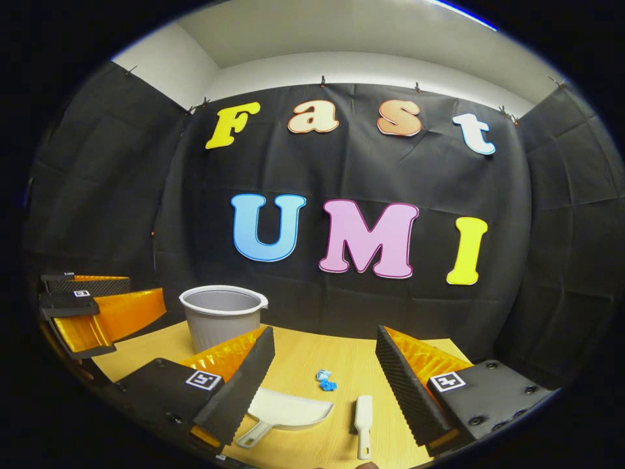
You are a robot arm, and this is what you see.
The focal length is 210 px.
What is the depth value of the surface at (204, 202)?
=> 90.1 cm
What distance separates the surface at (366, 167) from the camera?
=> 77.2 cm
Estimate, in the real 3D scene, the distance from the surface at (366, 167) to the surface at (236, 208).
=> 58.3 cm
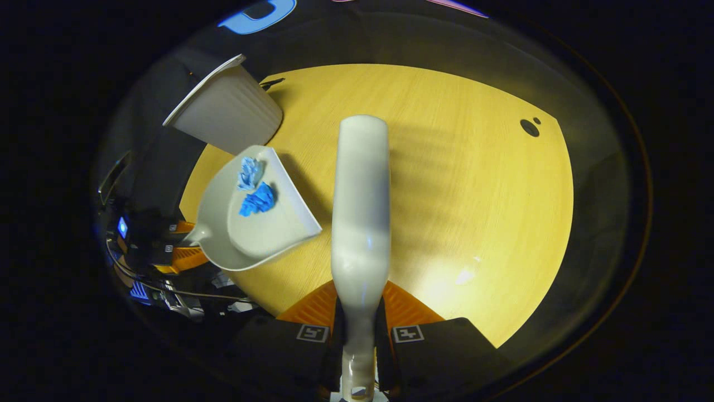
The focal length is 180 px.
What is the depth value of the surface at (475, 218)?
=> 18.0 cm
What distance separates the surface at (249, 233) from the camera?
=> 25.4 cm
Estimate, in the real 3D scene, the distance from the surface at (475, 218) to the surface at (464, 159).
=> 8.6 cm
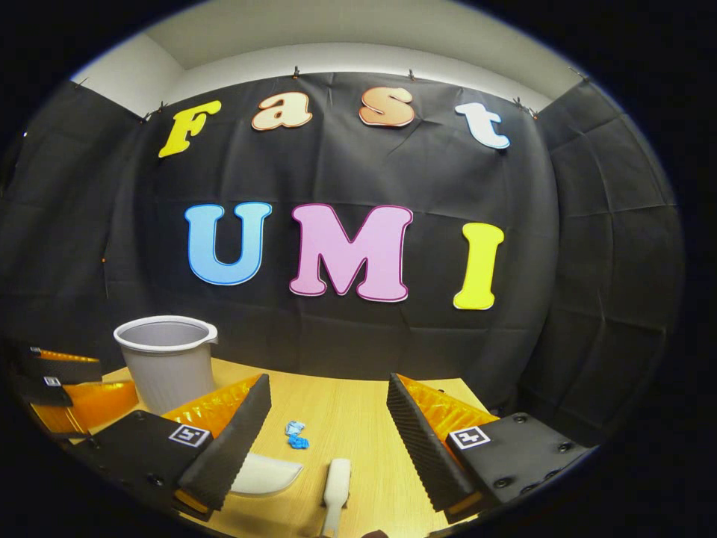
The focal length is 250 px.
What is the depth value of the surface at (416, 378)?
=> 73.6 cm
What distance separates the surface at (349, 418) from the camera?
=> 49.9 cm
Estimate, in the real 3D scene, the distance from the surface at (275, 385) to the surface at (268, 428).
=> 23.1 cm
